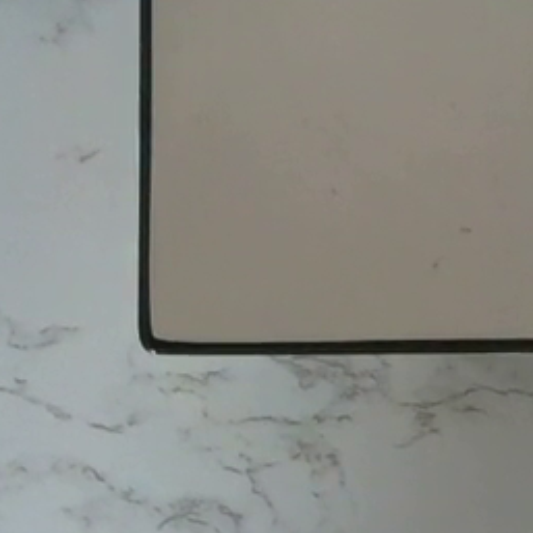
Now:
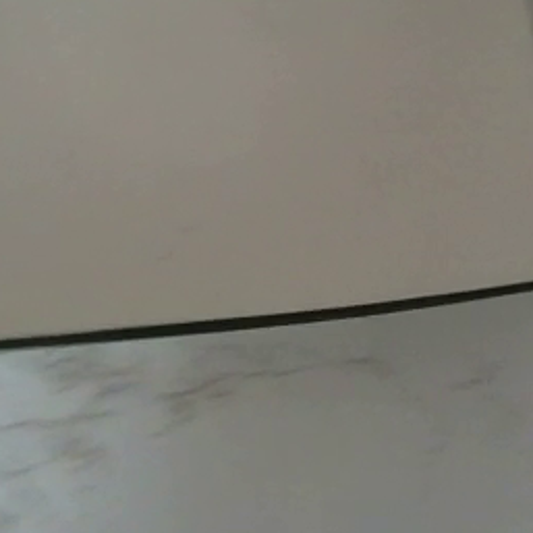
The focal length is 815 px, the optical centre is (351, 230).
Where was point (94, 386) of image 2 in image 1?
[337, 386]
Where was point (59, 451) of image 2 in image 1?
[296, 450]
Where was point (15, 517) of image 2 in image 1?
[248, 514]
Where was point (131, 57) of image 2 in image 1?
[401, 21]
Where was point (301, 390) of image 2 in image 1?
out of view
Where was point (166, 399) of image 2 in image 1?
[412, 408]
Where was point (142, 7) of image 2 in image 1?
out of view
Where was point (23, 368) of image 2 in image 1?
[266, 359]
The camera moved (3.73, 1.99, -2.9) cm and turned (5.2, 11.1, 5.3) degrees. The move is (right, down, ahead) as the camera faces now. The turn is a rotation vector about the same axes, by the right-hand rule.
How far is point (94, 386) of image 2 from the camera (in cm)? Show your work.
Same point in image 1: (337, 386)
Lens distortion: small
With the camera's turn undone = (337, 386) rotated by (-5.2, -11.1, -5.3) degrees = (193, 477)
Parallax in x = 193 − 94 = 99 px
Pixels from centre = 193 − 351 = -158 px
Depth = (focal length × move right − pixels from centre × move ahead) / parallax = (815 × 3.73 − (-158) × (-2.9)) / 99 = (3039.95 − 458.2) / 99 = 2581.75 / 99 = 26.1 cm
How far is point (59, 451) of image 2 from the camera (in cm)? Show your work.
Same point in image 1: (296, 450)
Lens distortion: small
With the camera's turn undone = (296, 450) rotated by (-5.2, -11.1, -5.3) degrees = (155, 552)
Parallax in y = 552 − 451 = 101 px
Pixels from centre = 552 − 230 = 322 px
Depth = (focal length × move down − pixels from centre × move ahead) / parallax = (815 × 1.99 − 322 × (-2.9)) / 101 = (1621.85 − (-933.8)) / 101 = 2555.65 / 101 = 25.3 cm
